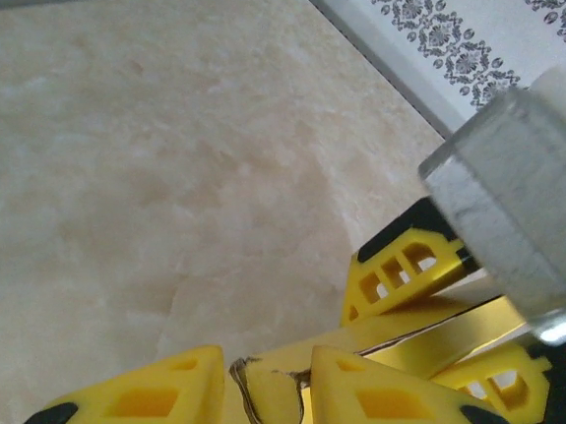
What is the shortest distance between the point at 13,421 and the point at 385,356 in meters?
0.179

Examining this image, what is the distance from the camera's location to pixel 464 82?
617mm

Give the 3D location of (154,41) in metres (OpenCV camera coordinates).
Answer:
(-0.123, -0.162, 0.366)

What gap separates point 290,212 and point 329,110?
178 millimetres

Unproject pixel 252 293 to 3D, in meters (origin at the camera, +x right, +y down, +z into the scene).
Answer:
(-0.022, 0.060, 0.282)

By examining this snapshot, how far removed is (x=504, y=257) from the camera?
0.227ft

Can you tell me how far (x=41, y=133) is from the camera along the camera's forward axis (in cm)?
25.8

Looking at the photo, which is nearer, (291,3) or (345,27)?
(291,3)

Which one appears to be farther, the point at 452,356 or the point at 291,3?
the point at 291,3

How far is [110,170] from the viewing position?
0.272 meters

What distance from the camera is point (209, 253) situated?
280 millimetres

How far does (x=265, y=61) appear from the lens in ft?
1.475

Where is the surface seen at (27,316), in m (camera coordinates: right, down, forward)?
(-0.138, 0.056, 0.199)

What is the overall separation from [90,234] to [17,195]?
49 millimetres

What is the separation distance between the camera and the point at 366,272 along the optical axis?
0.502 ft

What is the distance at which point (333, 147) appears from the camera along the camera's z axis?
17.01 inches

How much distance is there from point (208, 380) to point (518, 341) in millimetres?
99

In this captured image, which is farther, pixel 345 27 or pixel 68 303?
pixel 345 27

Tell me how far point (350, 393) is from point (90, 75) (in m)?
0.323

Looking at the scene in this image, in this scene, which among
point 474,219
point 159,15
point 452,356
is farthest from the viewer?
point 159,15

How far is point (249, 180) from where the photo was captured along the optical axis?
0.339 metres

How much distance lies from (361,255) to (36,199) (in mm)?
203

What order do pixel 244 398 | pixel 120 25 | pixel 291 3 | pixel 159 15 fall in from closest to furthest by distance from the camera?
1. pixel 244 398
2. pixel 120 25
3. pixel 159 15
4. pixel 291 3
